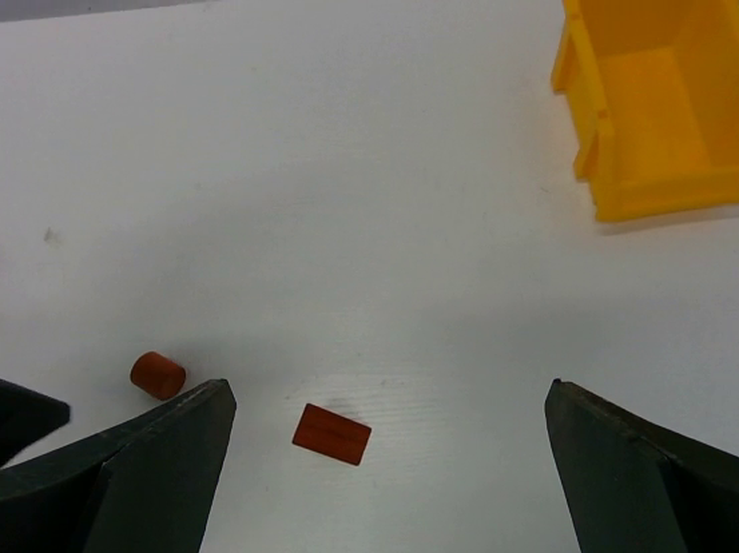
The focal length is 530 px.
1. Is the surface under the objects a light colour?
Yes, it is.
2. does the tool need to go right to center on the spot at <332, 434>
No
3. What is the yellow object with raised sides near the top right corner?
A plastic bin
4. Does the TCP fall short of the spot at <332, 434> after 2 in along its heading?
Yes
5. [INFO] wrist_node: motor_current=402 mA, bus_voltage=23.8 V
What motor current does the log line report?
The log line reports a motor current of 402 mA.
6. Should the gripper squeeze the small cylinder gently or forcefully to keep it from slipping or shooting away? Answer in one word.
Gently
